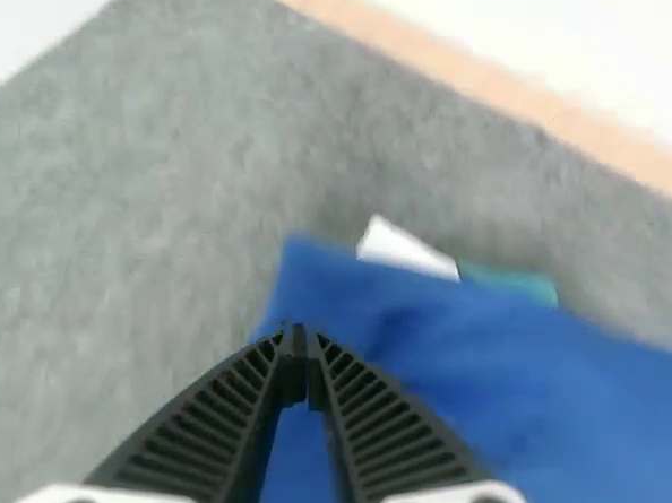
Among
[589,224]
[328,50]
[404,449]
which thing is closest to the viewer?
[404,449]

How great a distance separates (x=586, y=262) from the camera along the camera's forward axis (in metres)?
0.255

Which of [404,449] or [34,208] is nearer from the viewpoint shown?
[404,449]

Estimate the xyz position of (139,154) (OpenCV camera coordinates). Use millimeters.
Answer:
(-119, -59, 311)

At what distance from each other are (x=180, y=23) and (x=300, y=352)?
1.018 ft

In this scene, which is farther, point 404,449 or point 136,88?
point 136,88

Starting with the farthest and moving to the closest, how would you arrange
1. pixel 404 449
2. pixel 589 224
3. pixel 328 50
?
pixel 328 50 > pixel 589 224 > pixel 404 449

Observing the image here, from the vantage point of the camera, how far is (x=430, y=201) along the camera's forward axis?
0.910 ft

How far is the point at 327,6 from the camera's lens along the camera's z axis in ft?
1.147

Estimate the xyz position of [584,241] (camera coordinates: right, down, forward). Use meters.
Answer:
(0.126, -0.005, 0.259)

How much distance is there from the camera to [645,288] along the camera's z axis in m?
0.246

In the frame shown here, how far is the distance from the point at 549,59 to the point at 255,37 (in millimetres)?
186

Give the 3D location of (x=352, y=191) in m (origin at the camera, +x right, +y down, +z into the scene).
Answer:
(0.009, -0.034, 0.284)

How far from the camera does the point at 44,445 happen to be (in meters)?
0.250

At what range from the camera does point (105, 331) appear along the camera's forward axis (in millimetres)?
269

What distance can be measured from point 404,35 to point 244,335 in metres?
0.216

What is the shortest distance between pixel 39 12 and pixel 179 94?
129mm

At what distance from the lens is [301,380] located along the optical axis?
0.404 feet

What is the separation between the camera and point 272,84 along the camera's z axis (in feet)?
1.054

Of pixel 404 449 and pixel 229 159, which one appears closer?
pixel 404 449

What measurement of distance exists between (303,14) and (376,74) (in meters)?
0.077

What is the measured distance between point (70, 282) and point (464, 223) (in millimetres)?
217

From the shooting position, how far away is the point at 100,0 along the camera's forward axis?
37.1cm
